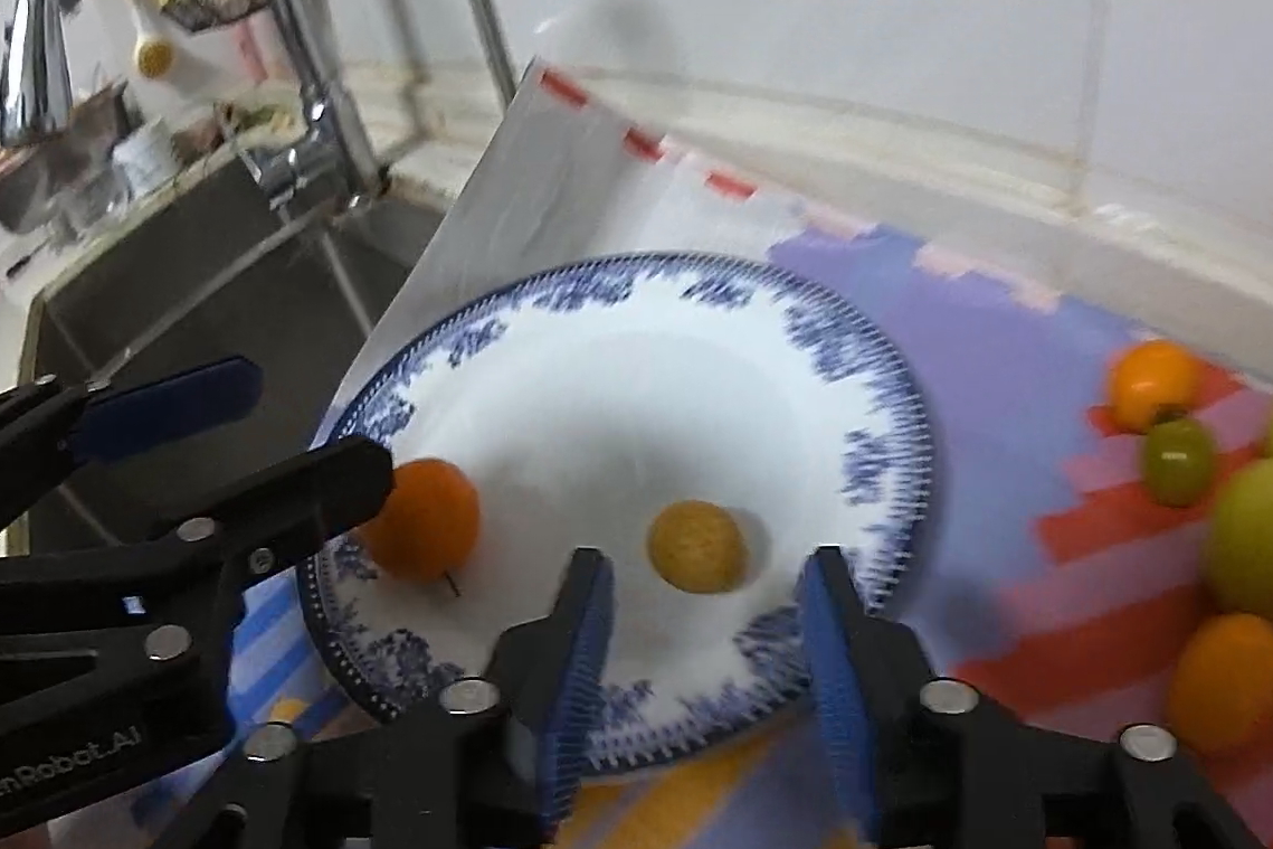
**Question:** Determine whether the small yellow fruit at (693, 543) is narrower than 47 mm.
**Answer:** yes

**Question:** Say the depth of the orange fruit at (426, 528). Use mm. Roughly is fine.
**Answer:** 187 mm

**Question:** Please compute the straight-line distance between the blue-and-white patterned plate at (599, 392) and the small yellow fruit at (693, 543). Use mm. Roughly is fine.
**Answer:** 94 mm

